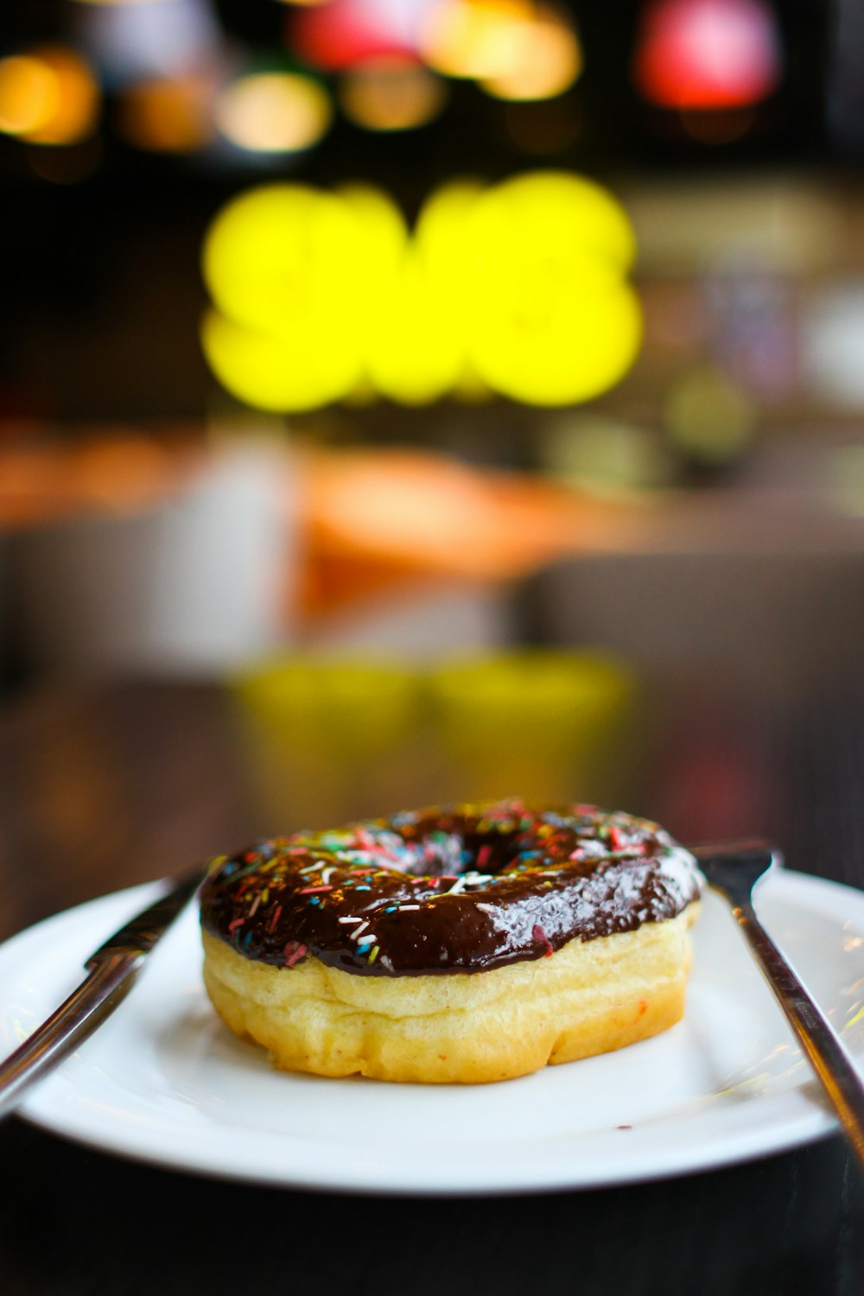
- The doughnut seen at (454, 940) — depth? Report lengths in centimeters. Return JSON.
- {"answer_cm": 35.4}
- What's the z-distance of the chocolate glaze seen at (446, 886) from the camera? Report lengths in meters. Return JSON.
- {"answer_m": 0.368}
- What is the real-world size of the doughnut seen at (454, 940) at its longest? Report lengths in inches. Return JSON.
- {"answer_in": 3.6}
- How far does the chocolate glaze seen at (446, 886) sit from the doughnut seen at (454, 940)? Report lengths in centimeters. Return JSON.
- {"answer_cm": 1.6}
